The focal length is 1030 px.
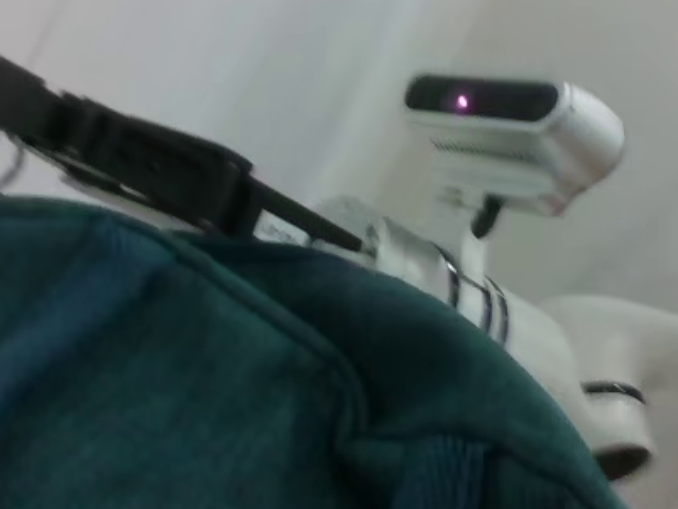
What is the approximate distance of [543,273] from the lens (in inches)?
60.42

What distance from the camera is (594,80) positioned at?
1.532 m

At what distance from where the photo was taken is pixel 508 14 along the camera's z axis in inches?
60.48

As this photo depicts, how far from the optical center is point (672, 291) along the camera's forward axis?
153.4cm

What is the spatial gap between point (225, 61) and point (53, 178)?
0.211m

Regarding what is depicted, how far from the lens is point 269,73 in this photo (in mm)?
1000

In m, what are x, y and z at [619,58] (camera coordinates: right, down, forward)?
(0.418, -0.293, 1.529)

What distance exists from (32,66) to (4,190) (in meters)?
0.098

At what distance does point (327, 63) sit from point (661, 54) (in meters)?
0.649

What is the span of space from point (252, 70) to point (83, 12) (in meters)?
0.288

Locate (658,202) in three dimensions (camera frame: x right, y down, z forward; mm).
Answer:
(477, -78, 1531)

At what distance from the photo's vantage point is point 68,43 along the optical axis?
0.690 metres

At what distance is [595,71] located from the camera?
153.2cm

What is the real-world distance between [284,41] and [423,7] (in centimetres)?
36.8

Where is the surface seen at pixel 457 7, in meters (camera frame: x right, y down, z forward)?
(0.165, -0.345, 1.432)

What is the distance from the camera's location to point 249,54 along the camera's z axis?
0.937m

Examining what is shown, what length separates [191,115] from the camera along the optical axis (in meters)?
0.903
